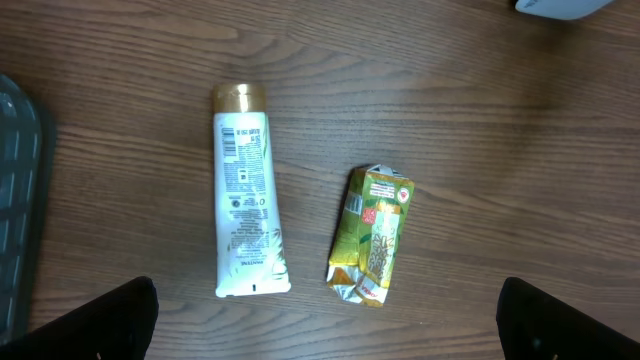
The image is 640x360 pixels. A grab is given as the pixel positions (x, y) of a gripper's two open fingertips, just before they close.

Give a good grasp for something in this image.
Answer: [[327, 223], [405, 237]]

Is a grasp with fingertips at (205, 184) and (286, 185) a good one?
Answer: Yes

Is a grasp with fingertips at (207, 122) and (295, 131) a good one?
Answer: No

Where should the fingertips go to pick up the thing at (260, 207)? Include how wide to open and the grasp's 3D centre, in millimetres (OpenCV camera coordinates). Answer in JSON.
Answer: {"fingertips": [[205, 196], [287, 193]], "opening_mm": 82, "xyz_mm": [-75, 14, 328]}

